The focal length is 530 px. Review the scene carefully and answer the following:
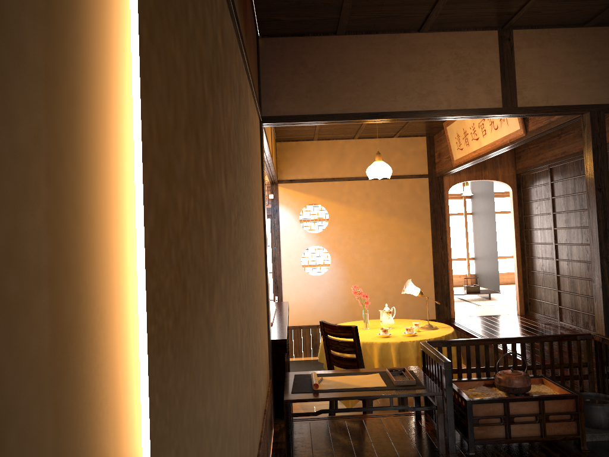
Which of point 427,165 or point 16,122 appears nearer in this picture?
point 16,122

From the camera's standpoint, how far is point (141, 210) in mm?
3596

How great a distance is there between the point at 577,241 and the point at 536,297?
1453 millimetres

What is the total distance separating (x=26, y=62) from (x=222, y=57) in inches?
43.3

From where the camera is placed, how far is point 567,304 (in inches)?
249

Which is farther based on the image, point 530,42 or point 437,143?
point 437,143

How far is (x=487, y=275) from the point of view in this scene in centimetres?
1095

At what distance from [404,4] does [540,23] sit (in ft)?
3.51

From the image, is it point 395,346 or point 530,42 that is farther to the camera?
point 395,346

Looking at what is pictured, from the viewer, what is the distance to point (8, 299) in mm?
443

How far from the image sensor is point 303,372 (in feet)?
11.3

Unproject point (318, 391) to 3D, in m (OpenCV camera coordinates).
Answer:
(0.08, 1.02, 3.01)

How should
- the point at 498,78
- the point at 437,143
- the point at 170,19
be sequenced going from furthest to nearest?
the point at 437,143, the point at 498,78, the point at 170,19

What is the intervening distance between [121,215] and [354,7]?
2.81 meters

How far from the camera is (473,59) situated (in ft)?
11.9

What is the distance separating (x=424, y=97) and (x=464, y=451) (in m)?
2.22

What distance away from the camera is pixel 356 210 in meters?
7.46

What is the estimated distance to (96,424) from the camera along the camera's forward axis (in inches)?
25.1

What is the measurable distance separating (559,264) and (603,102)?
332 centimetres

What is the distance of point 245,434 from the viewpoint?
178 cm

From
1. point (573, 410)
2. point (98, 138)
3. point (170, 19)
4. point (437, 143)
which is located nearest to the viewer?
point (98, 138)

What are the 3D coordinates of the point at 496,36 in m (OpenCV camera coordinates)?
(1.33, -1.22, 3.64)

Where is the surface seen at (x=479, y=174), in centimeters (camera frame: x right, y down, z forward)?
(250, -55, 753)
